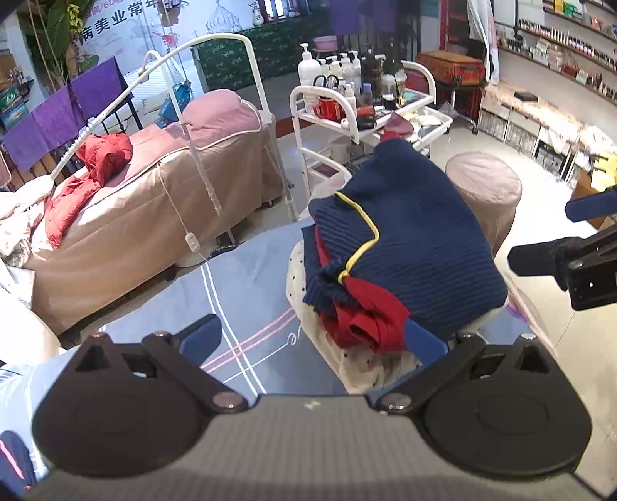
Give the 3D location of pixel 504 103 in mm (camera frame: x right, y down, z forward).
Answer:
(1513, -1132, 1653)

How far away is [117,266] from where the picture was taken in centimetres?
103.2

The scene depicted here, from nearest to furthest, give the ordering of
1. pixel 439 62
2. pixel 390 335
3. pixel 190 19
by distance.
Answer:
1. pixel 390 335
2. pixel 439 62
3. pixel 190 19

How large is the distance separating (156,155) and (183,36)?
234.7 centimetres

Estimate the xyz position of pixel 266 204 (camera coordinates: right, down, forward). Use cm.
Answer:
(-24.6, -25.0, 161.0)

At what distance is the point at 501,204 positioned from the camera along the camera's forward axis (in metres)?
0.833

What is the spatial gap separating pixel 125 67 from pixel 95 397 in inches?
128.11

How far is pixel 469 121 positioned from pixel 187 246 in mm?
2232

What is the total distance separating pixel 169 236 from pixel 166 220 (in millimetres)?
81

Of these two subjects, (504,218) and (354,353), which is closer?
(354,353)

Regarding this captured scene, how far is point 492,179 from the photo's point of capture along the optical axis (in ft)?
2.926

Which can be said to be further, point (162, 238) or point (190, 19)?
point (190, 19)

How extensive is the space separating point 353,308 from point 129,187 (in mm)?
1010

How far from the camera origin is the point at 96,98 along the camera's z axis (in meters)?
1.207

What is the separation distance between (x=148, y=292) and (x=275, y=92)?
224.5 cm

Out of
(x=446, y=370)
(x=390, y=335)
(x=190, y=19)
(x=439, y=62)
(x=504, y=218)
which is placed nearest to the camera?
(x=446, y=370)

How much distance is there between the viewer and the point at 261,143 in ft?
4.011

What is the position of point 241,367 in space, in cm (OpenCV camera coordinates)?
(-10.8, 18.4, 41.5)

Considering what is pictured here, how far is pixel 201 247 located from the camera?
1.269 meters

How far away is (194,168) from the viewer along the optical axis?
1.025 m

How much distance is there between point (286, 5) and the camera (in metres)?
2.494

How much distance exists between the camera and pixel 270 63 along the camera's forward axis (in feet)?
8.796
